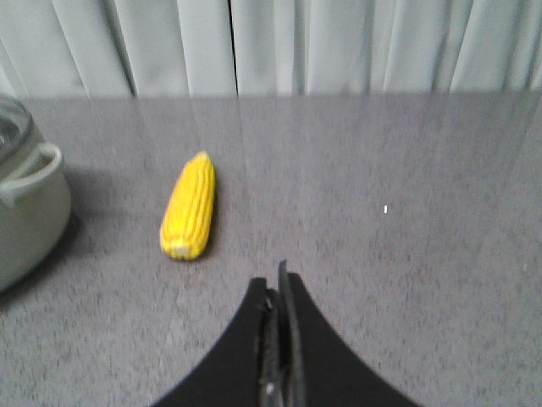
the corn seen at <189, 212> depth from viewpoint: 45 centimetres
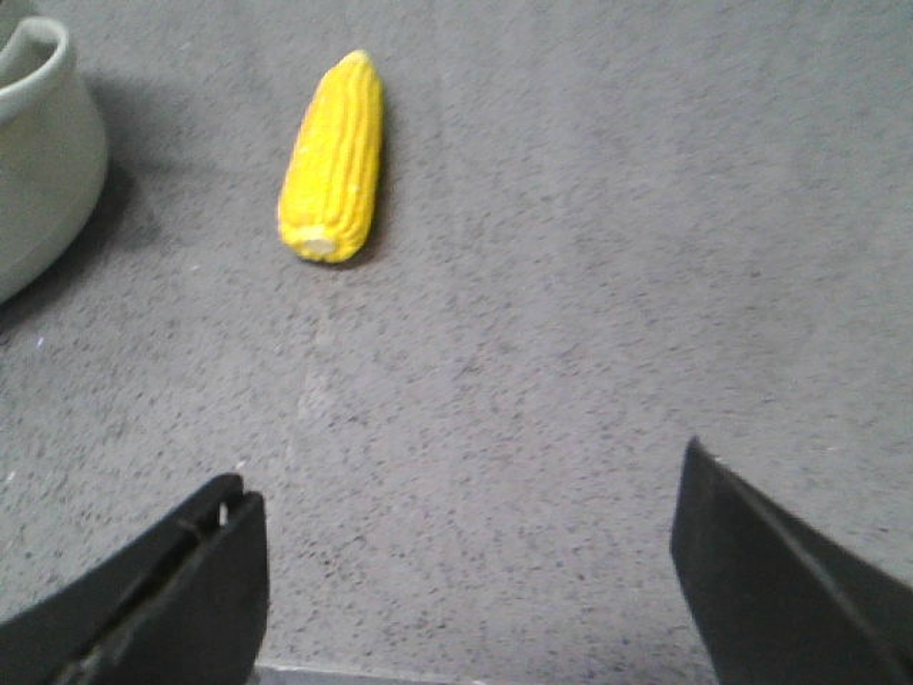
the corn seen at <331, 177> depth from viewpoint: 38 centimetres
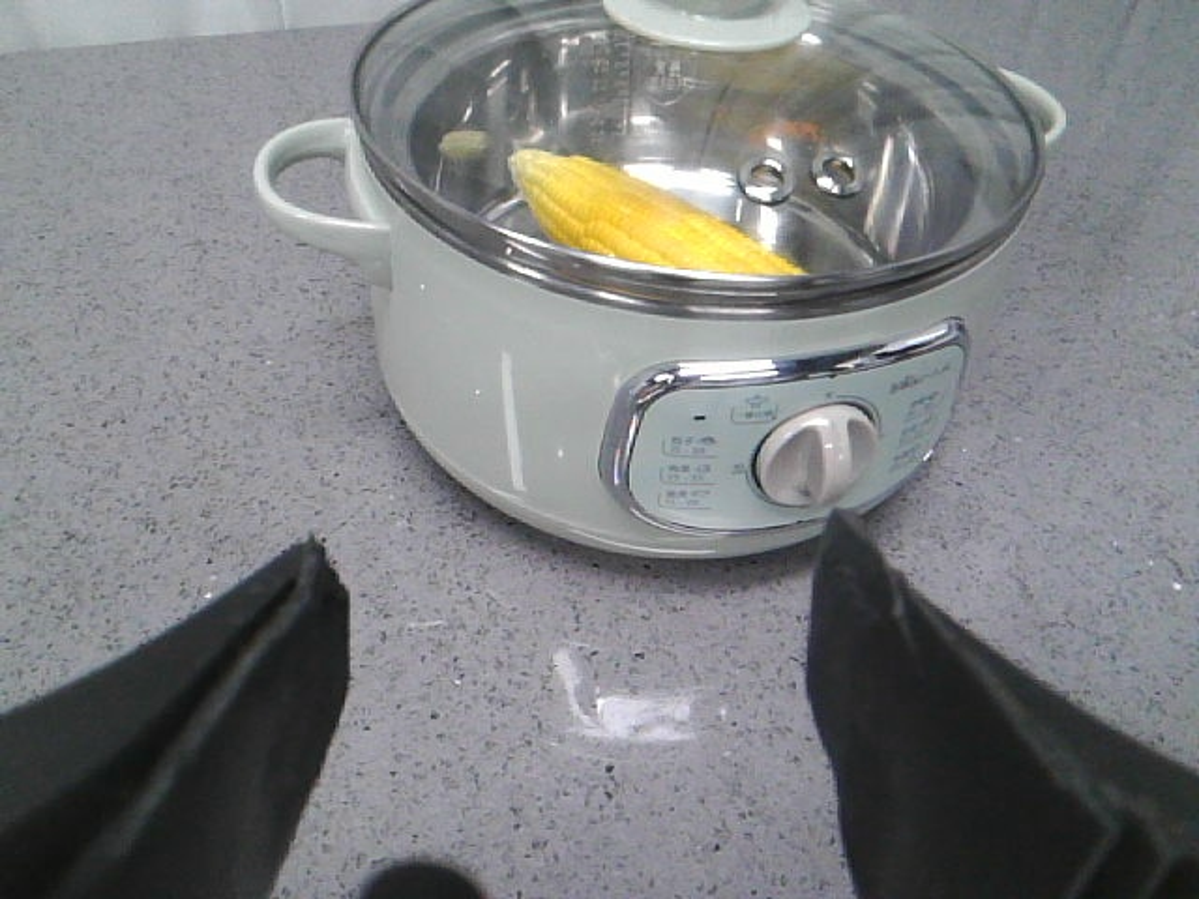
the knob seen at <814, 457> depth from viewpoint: 28 centimetres
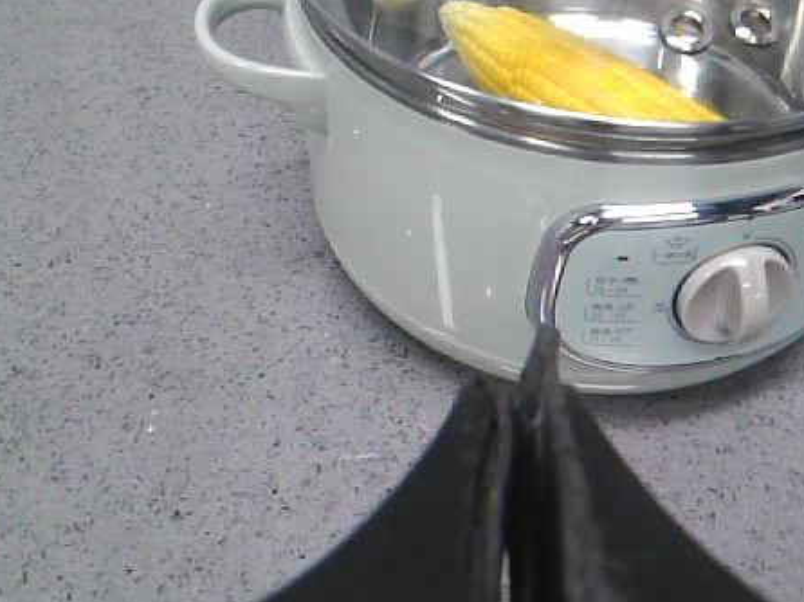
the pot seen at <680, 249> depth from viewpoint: 27 centimetres
